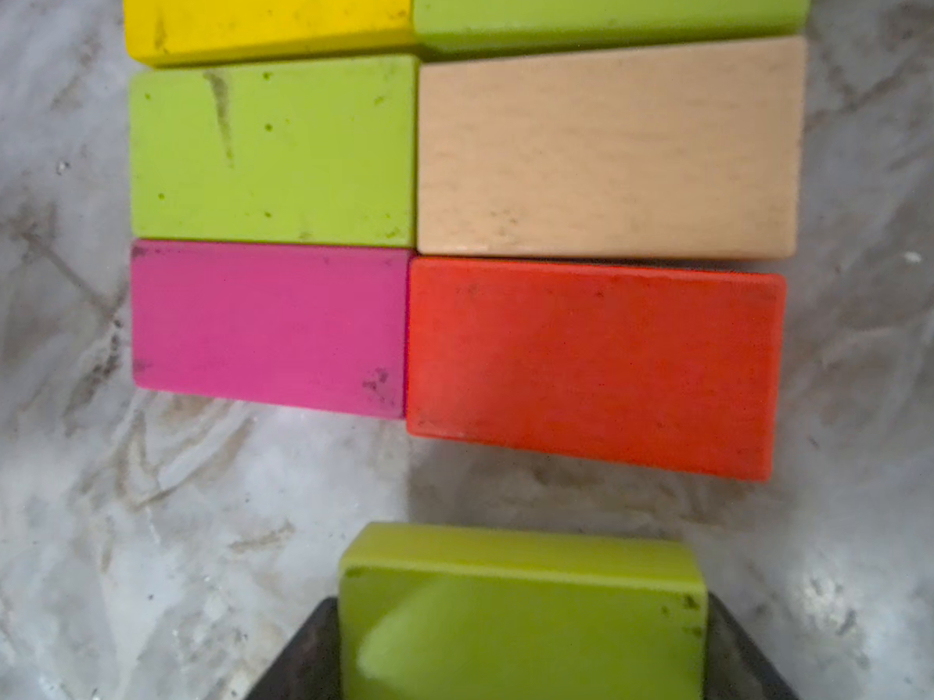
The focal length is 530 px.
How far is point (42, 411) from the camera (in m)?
0.133
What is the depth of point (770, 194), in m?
0.076
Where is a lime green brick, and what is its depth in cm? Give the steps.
Position in the image: (532, 642)
Edge pixels: (341, 631), (704, 654)
Size in pixels = √((704 − 341)² + (654 − 631)²) = 364 px
True size ≈ 5.9 cm
Depth = focal length × true size ÷ size in pixels = 530 × 5.9 ÷ 364 = 8.6 cm
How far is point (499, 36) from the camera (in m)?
0.084
